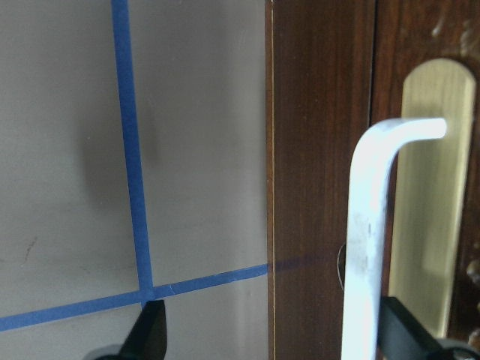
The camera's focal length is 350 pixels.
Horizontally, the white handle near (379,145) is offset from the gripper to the right.
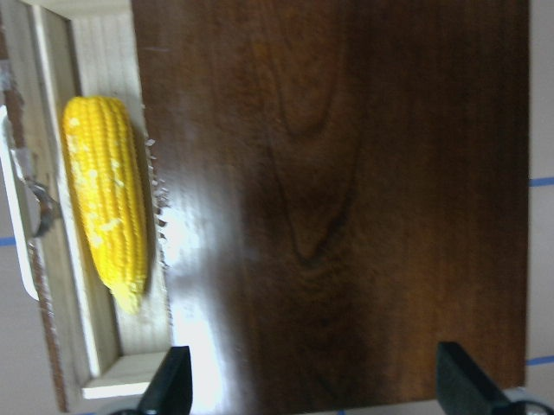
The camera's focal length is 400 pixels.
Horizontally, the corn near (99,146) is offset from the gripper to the left.
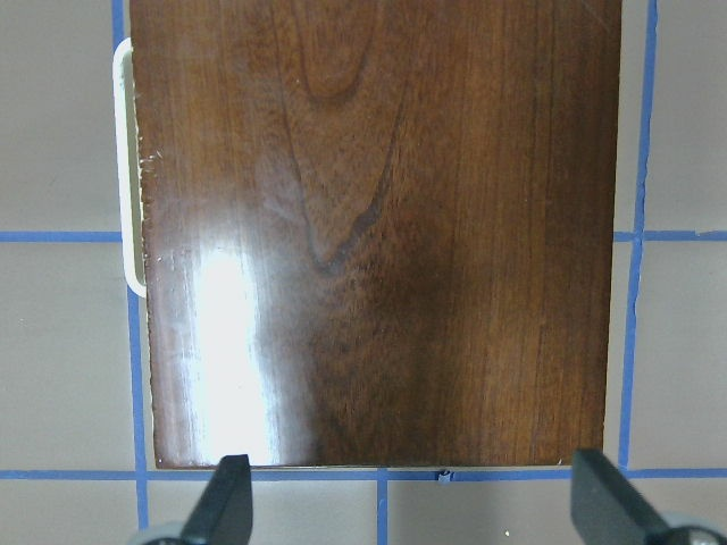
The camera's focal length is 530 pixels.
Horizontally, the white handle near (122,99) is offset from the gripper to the left.
